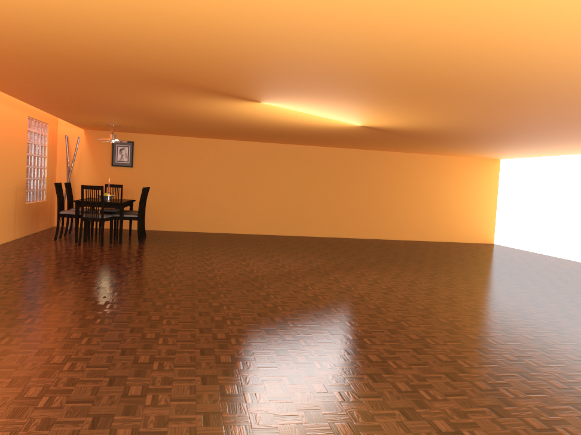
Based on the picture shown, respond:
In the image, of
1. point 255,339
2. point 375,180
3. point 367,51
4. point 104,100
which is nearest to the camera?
point 367,51

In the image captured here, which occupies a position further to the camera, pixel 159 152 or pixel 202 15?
pixel 159 152

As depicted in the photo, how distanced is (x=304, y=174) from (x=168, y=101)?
16.1 feet

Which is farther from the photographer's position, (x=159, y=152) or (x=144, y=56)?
(x=159, y=152)

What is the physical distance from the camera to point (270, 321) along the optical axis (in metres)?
3.68

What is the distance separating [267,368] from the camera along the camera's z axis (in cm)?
274

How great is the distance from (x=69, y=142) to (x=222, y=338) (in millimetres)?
7178

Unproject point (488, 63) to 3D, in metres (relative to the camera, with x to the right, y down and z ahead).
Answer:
(1.14, -0.89, 3.04)

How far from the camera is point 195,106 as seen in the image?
553cm

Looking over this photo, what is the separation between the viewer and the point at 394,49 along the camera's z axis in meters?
2.86

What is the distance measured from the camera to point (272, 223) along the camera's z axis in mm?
9932

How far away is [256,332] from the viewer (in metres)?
3.39

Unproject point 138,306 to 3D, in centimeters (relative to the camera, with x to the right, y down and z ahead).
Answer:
(-111, 65, 389)

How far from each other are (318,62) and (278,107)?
202 cm

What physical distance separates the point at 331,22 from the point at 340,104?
2.37 metres

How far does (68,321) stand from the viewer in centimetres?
339

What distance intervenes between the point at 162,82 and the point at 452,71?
2258mm

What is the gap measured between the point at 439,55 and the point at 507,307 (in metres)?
2.60

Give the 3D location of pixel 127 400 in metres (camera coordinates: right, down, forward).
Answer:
(-0.69, 0.78, 2.25)

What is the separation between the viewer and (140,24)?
2.67 meters

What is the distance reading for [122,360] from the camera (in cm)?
273

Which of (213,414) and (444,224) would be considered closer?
(213,414)

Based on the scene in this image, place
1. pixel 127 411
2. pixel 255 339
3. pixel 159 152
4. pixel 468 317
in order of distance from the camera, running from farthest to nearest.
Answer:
pixel 159 152
pixel 468 317
pixel 255 339
pixel 127 411
